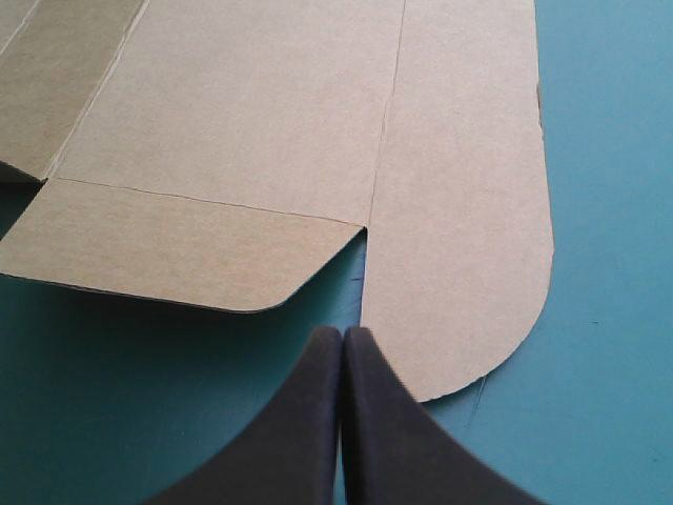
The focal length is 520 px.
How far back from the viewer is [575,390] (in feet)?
0.758

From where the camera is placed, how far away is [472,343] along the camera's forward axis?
23.9 cm

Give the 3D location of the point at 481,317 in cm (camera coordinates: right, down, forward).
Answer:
(6.8, 4.2, 24.5)

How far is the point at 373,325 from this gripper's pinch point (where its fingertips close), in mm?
122

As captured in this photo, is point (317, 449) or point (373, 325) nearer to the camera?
point (317, 449)

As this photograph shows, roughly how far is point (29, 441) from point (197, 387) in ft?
0.243

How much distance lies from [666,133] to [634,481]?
0.194 meters

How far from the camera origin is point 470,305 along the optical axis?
0.814 feet

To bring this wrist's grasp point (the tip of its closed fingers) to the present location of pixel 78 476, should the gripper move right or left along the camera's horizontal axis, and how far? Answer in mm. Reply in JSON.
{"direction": "left", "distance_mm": 110}

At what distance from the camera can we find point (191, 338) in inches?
9.85

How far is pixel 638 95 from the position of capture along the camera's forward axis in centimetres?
31.7

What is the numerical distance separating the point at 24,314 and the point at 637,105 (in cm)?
35.8

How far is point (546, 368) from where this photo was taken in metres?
0.234

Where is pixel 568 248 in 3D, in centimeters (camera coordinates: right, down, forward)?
(11.8, 1.0, 26.4)

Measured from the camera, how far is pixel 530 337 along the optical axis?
0.241m

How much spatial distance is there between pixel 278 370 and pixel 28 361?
118 mm

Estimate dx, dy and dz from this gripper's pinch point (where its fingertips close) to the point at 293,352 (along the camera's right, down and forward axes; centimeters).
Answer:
(-2.1, 2.7, 12.2)

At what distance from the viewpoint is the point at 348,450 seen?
9.5 cm

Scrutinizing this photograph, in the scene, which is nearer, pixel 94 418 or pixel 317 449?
pixel 317 449

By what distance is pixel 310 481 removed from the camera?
2.50 inches

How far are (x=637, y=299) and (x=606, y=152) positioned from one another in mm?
90

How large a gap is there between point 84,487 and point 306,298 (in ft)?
0.403

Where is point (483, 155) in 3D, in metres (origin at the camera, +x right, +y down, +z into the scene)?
(0.083, -0.041, 0.294)

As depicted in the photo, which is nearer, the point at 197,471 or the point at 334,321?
the point at 197,471

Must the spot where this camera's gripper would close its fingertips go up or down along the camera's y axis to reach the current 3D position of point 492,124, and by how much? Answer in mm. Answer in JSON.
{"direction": "up", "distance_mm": 93}
